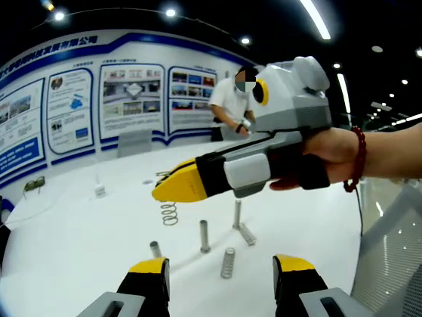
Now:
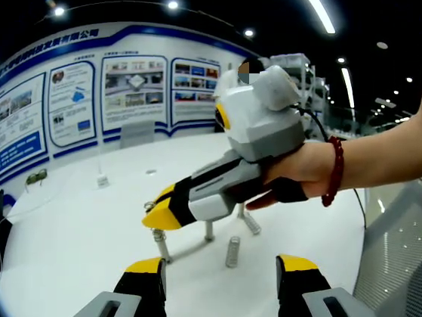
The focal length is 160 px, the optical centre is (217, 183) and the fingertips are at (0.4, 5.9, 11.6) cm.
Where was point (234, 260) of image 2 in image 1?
[229, 271]
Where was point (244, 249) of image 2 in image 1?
[240, 260]
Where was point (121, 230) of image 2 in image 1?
[118, 239]
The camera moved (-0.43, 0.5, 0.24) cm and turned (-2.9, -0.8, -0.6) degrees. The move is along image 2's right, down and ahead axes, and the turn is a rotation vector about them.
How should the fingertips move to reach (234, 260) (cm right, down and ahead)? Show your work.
In image 1: (229, 271)
Lens distortion: too large to triangulate
Estimated depth ≈ 19.8 cm
Right of the camera ≈ 2.2 cm
Down from the camera ≈ 10.4 cm
Offset = (right, down, depth) − fingertips = (2.2, 10.4, 19.8) − (0.4, 5.9, 11.6) = (1.8, 4.5, 8.2) cm
Would the fingertips close on that exact spot? no
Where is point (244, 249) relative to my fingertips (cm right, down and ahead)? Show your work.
In image 1: (240, 260)
Lens distortion: small
Corrected for the turn = (240, 260) rotated by (2.9, 0.8, 0.6) degrees = (241, 251)
Disparity in x = 241 − 244 = -3 px, too small to triangulate
Estimated depth ≈ 22.5 cm
Right of the camera ≈ 4.1 cm
Down from the camera ≈ 10.0 cm
Offset = (right, down, depth) − fingertips = (4.1, 10.0, 22.5) − (0.4, 5.9, 11.6) = (3.7, 4.1, 10.9) cm
Would the fingertips close on that exact spot? no
